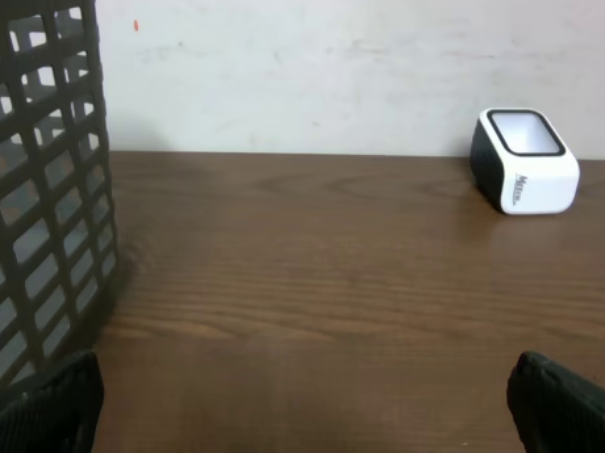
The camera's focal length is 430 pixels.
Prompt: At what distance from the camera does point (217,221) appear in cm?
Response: 45.3 cm

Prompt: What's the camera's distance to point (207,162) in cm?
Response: 57.8 cm

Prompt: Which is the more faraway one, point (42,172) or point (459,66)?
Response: point (459,66)

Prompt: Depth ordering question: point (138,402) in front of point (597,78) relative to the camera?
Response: yes

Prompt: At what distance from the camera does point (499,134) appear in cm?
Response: 48.2 cm

